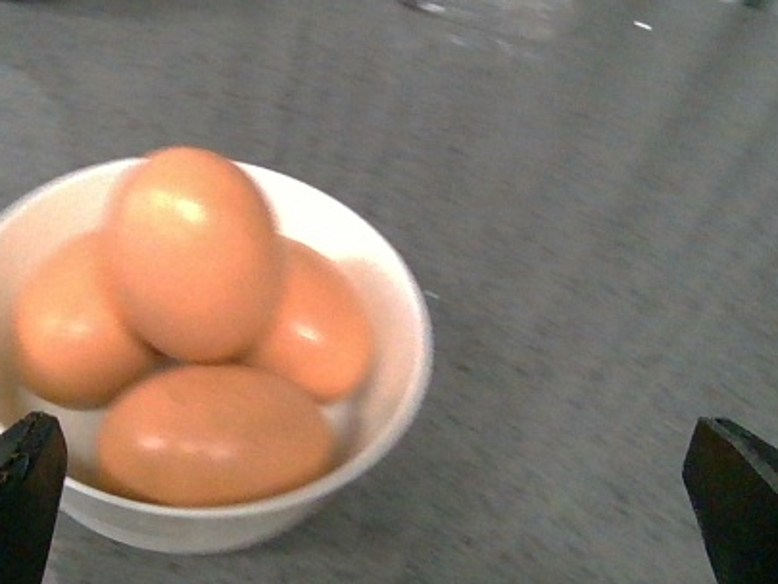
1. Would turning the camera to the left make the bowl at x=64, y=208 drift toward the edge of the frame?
no
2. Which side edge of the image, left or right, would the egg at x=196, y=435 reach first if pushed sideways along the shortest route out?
left
